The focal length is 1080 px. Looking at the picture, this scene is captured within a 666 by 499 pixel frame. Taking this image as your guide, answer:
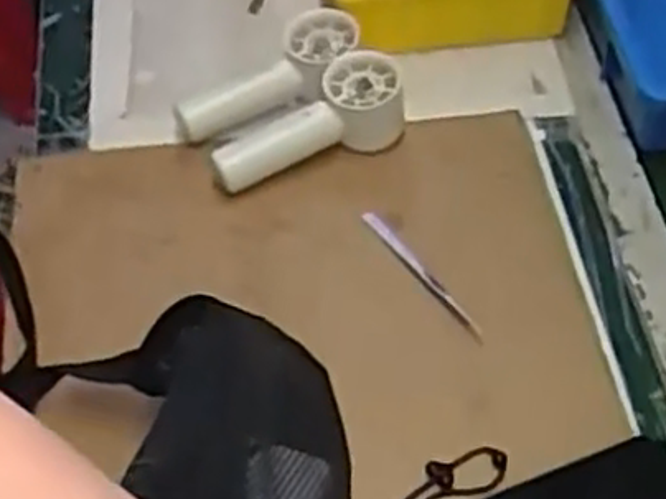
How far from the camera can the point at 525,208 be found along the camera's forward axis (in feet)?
2.50

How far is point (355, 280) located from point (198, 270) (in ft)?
0.37

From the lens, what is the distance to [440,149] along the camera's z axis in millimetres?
810

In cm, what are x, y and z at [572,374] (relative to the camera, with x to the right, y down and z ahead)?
(15.2, 7.9, 66.9)

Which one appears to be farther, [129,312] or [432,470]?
[129,312]

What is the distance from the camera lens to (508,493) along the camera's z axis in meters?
0.62

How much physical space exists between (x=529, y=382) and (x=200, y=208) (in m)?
0.26

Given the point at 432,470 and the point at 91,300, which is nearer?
the point at 432,470

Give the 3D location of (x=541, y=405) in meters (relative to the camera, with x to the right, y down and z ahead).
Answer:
(0.129, 0.097, 0.656)

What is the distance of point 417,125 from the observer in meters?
0.81

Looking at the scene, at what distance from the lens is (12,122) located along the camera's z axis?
1734 millimetres

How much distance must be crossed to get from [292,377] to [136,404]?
9.1 centimetres

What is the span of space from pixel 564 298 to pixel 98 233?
0.33m

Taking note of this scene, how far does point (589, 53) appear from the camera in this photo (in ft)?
2.83

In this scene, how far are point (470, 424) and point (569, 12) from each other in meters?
0.37

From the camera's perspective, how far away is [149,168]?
79.7cm

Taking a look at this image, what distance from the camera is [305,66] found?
2.626 ft

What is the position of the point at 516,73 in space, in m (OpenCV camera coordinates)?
(0.146, -0.139, 0.845)

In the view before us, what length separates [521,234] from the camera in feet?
2.44

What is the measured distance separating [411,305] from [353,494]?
0.14m

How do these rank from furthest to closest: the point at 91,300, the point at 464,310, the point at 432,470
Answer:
1. the point at 91,300
2. the point at 464,310
3. the point at 432,470

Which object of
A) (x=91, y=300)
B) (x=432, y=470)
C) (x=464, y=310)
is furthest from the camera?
(x=91, y=300)

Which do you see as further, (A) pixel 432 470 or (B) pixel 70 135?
(B) pixel 70 135
